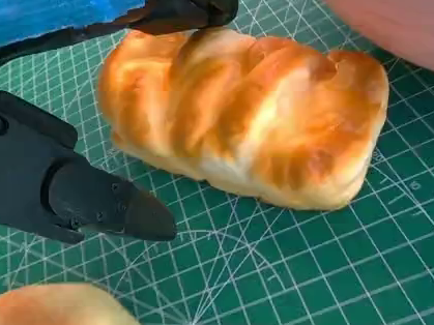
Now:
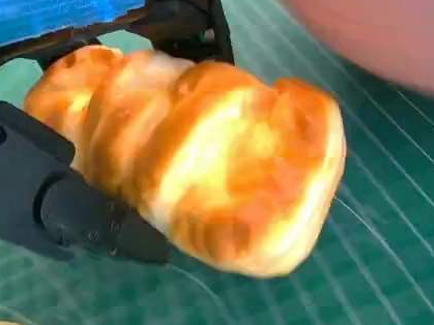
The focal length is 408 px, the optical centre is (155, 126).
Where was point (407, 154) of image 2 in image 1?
[416, 129]
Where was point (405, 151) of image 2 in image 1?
[414, 126]
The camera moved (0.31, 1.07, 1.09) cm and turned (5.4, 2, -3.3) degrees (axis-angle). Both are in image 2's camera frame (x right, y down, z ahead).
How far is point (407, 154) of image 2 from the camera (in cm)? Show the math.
Match in image 1: (416, 129)
Lens distortion: small
Corrected for the turn = (416, 129) rotated by (-5.4, -2, 3.3) degrees = (396, 182)
Disparity in y = 182 - 154 = 28 px
Pixels from centre = 182 - 126 = 56 px
Depth = (focal length × move down - pixels from centre × move ahead) / disparity = (408 × 1.07 - 56 × 1.09) / 28 = (436.56 - 61.04) / 28 = 375.52 / 28 = 13.4 cm
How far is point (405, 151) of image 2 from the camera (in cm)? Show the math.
Match in image 1: (414, 126)
Lens distortion: small
Corrected for the turn = (414, 126) rotated by (-5.4, -2, 3.3) degrees = (394, 178)
Disparity in y = 178 - 151 = 27 px
Pixels from centre = 178 - 126 = 52 px
Depth = (focal length × move down - pixels from centre × move ahead) / disparity = (408 × 1.07 - 52 × 1.09) / 27 = (436.56 - 56.68) / 27 = 379.88 / 27 = 14.1 cm
